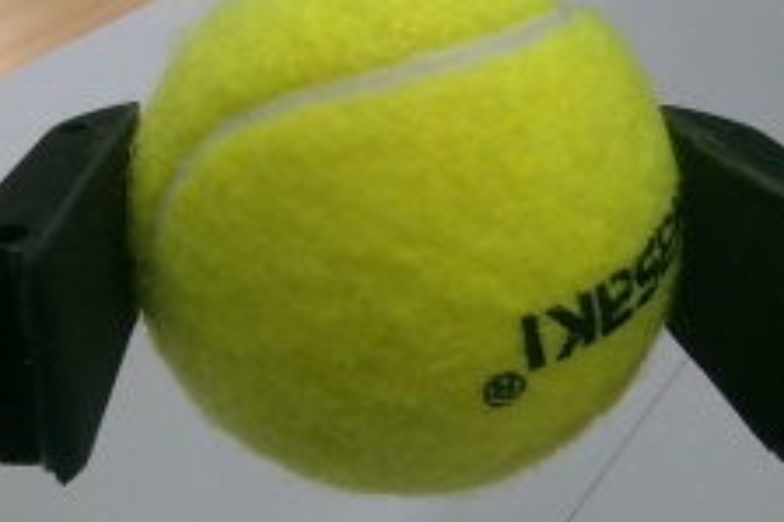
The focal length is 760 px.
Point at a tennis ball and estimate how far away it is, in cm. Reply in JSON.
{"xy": [407, 211], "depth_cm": 7.8}
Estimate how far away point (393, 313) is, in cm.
7.9
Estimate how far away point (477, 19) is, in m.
0.083
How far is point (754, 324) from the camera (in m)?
0.089
